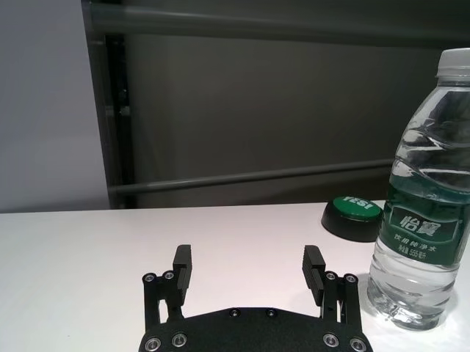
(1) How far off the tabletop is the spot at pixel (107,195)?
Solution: 2.1 cm
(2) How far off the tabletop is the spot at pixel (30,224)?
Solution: 0.0 cm
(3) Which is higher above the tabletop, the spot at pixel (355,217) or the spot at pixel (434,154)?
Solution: the spot at pixel (434,154)
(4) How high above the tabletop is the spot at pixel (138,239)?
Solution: 0.0 cm
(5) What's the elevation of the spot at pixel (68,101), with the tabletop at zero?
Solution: 17.8 cm
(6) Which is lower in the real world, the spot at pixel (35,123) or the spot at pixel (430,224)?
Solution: the spot at pixel (430,224)
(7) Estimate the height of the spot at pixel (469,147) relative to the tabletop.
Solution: 16.1 cm
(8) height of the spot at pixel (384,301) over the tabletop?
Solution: 1.7 cm
